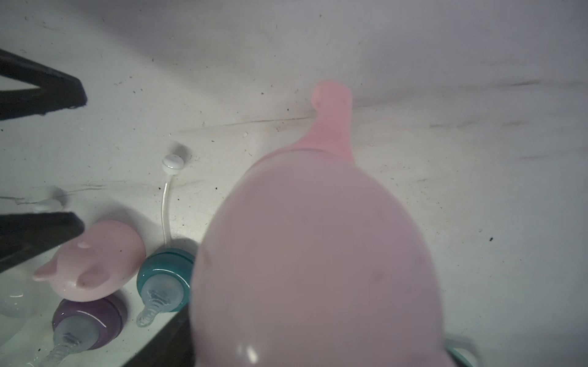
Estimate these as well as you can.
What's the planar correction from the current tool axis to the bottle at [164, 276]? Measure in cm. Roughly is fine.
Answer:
13 to the left, then 9 down
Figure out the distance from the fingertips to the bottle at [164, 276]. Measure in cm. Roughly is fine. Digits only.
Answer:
17
